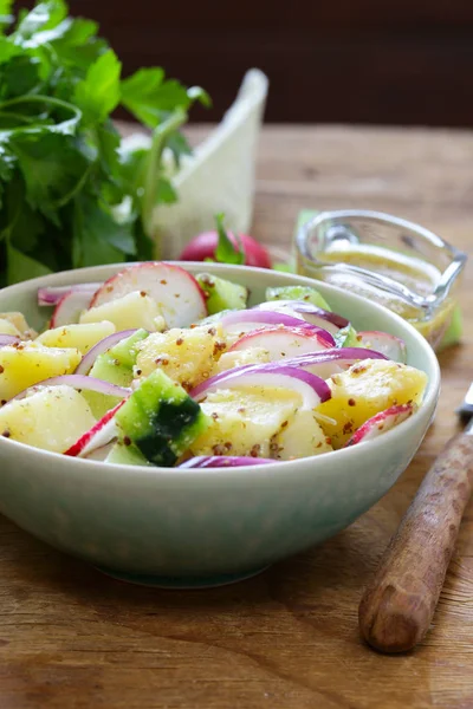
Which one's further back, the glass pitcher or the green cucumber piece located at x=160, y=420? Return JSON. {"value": "glass pitcher"}
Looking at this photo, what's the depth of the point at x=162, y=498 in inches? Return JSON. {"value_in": 17.1}
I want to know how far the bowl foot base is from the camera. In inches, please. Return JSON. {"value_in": 18.5}
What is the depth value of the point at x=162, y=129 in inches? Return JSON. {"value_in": 27.6}
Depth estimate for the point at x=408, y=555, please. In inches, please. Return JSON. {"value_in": 18.2}
